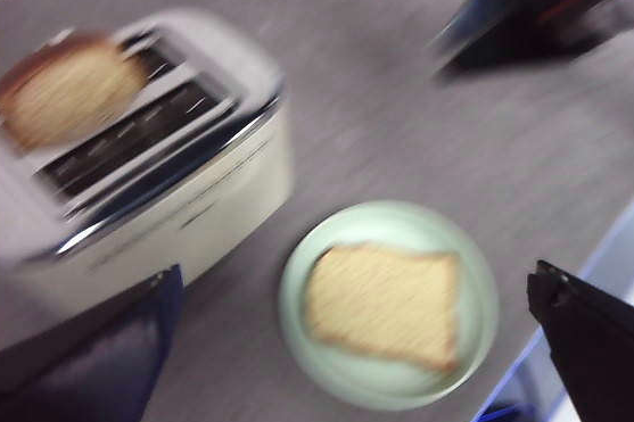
### Operator question: how far should I jog the arm left/right and up/down to center on the bread at (410,297) (cm)? Use a full sentence.
The lateral and vertical move bringing the gripper in line with the bread at (410,297) is 5.0 cm right and 21.9 cm down.

### Give the horizontal offset in the image from the fingertips to the plate at (387,385). [cm] Use a full sentence.
In the left-right direction, the plate at (387,385) is displaced from the claw by 0.5 cm right.

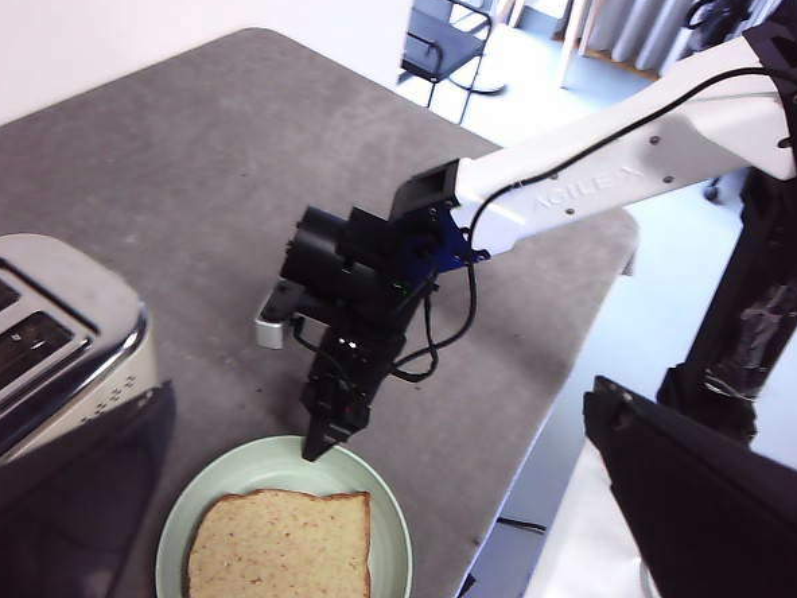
### Operator question: how far should I jog the arm left/right and up/down to center on the bread at (264,543) (cm)? Use a full sentence.
The lateral and vertical move bringing the gripper in line with the bread at (264,543) is 9.9 cm left and 31.2 cm down.

### Give the horizontal offset in the image from the fingertips to the toaster at (58,349). [cm] Use a full sentence.
In the left-right direction, the toaster at (58,349) is displaced from the claw by 21.3 cm left.

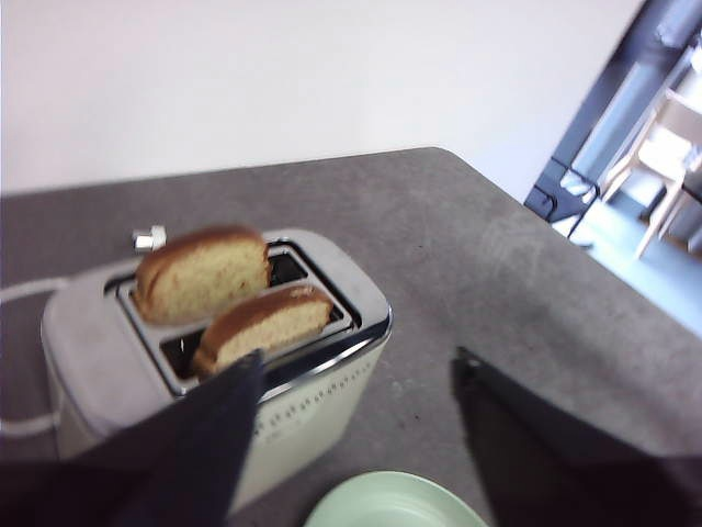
### Operator question: how far should I jog the arm left/right and up/down to center on the plate at (374,499) (cm)? Use a full sentence.
The lateral and vertical move bringing the gripper in line with the plate at (374,499) is 1.5 cm right and 30.8 cm down.

### Give the horizontal offset in the image from the fingertips to the bread at (203,271). [cm] Use a full sentence.
In the left-right direction, the bread at (203,271) is displaced from the claw by 11.8 cm left.

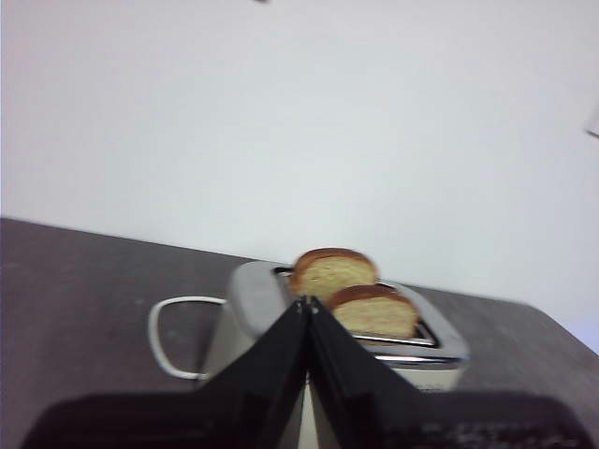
### Give the horizontal offset in the image from the fingertips to the bread at (325,270). [cm] Use a full sentence.
In the left-right direction, the bread at (325,270) is displaced from the claw by 2.0 cm right.

